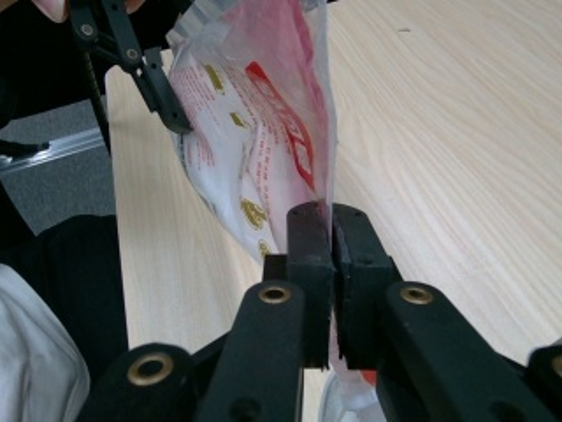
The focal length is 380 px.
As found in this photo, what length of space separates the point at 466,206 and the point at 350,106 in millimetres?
161

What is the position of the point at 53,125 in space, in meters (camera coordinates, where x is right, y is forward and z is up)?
(-0.815, 1.379, 0.306)

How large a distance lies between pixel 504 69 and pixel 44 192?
129.6 centimetres

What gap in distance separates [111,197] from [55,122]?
17.98 inches

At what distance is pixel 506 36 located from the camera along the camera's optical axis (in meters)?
0.44

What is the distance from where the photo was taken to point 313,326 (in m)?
0.08

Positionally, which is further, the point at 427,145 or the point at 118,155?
the point at 118,155

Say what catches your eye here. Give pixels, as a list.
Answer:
- pouch (253, 123)

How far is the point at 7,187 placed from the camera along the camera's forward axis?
1.26m

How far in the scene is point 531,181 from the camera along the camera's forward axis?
0.33 m

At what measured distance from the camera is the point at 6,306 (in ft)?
1.11

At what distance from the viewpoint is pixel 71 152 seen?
130.9 cm

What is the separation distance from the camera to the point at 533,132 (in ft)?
1.17

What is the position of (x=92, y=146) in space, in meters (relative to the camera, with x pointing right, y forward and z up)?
(-0.643, 1.310, 0.219)

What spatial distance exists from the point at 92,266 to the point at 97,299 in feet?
0.14

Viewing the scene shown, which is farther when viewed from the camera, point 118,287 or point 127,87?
point 127,87

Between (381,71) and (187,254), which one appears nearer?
(187,254)

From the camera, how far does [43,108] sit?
1.30 m
